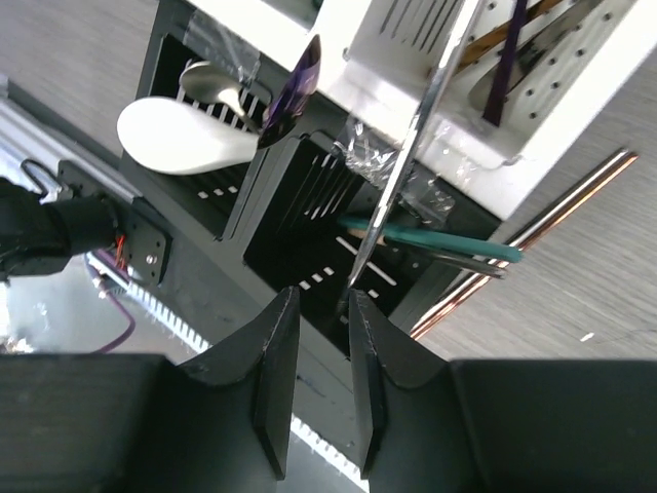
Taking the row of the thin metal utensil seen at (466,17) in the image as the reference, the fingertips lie below it.
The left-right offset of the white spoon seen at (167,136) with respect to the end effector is 85 mm left.
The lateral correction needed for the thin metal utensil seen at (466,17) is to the right.
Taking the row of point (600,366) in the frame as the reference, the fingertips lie above it.
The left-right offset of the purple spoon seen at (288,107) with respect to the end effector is 10 mm left.
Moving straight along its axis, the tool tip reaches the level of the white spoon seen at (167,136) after 101 mm.
